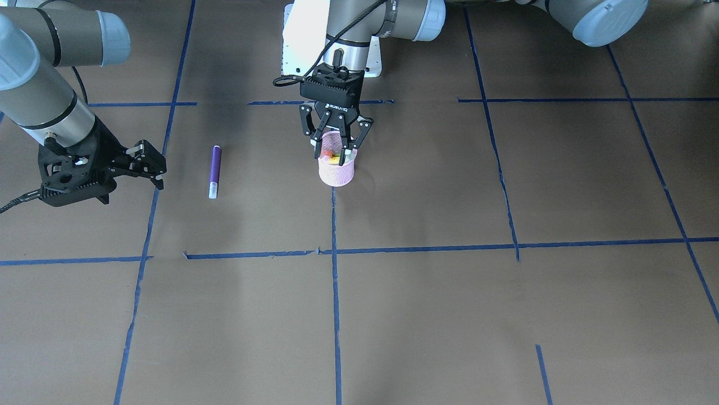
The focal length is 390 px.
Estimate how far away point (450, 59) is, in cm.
107.5
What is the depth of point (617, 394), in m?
0.747
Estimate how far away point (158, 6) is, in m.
1.110
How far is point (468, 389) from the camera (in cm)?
73.5
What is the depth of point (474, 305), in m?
0.805
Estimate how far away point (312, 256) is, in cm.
83.2
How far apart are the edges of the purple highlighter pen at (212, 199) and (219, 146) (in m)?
0.132
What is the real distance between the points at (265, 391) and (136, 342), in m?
0.270
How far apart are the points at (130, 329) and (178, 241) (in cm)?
19.1
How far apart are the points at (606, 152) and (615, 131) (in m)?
0.081
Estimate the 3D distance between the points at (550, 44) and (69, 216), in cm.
130.8
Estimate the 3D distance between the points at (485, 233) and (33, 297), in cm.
94.4
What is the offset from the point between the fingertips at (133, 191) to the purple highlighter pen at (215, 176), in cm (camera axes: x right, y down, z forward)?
6.0, -4.1, 21.5
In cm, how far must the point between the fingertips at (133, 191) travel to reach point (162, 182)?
5.5
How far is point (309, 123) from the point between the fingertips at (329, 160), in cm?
8.2
